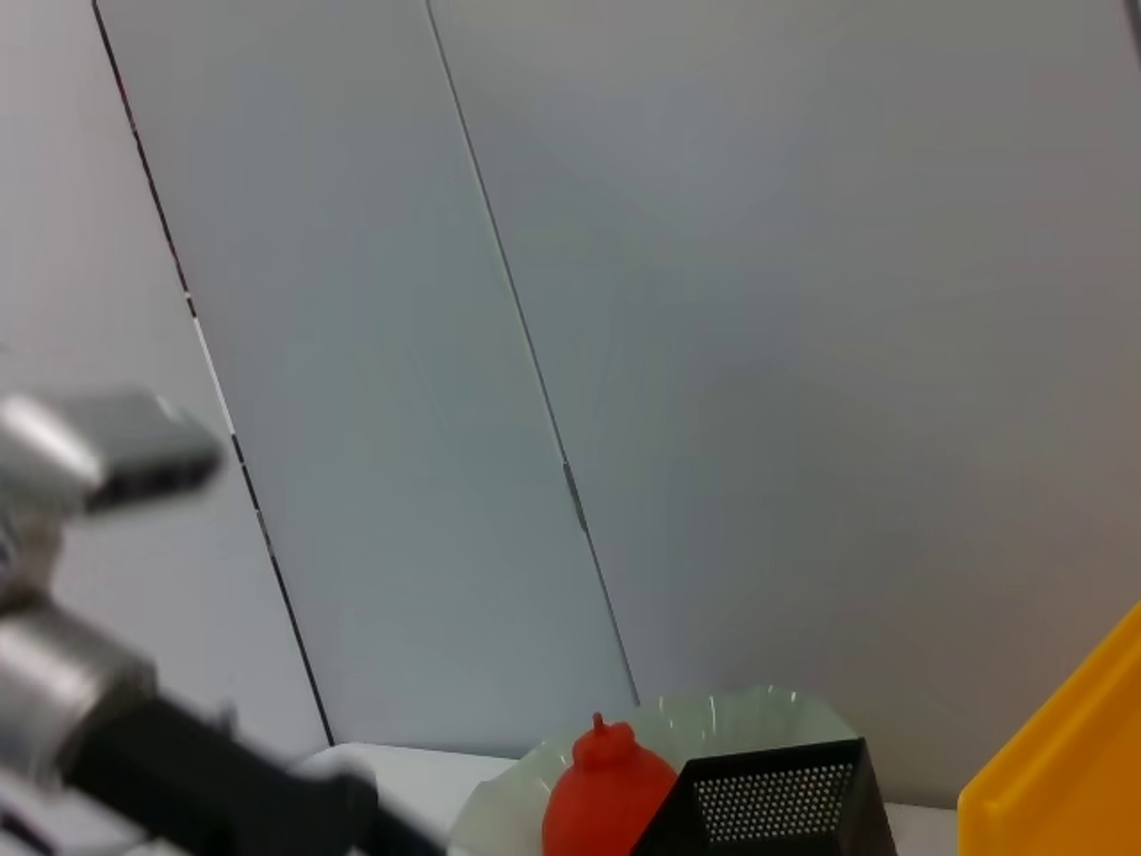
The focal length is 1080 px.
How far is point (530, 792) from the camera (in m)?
0.623
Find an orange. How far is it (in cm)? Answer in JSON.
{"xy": [607, 798], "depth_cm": 55.6}
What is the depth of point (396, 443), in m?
0.841
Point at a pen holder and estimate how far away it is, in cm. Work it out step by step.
Position in the image: (776, 803)
Edge pixels: (667, 797), (879, 797)
Apparent size = 879 - 667 = 212 px
Real size ≈ 7.6 cm
Distance from the camera = focal length × real size / apparent size = 1080 × 7.6 / 212 = 38.7 cm
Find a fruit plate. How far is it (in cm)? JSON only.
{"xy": [758, 714], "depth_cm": 63.2}
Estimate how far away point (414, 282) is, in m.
0.779
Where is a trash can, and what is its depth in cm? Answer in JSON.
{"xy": [1070, 767], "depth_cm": 34.1}
